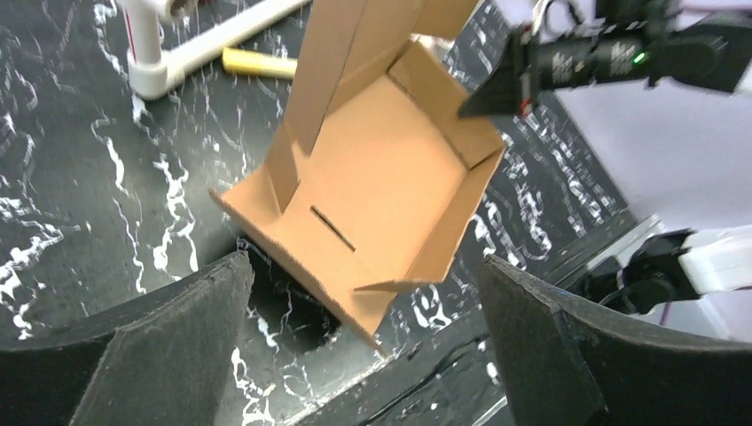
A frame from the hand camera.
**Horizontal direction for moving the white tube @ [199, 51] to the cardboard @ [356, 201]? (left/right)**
Right.

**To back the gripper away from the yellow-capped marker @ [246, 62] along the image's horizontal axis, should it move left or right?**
Right.

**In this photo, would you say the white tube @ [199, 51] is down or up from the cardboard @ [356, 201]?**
Up.

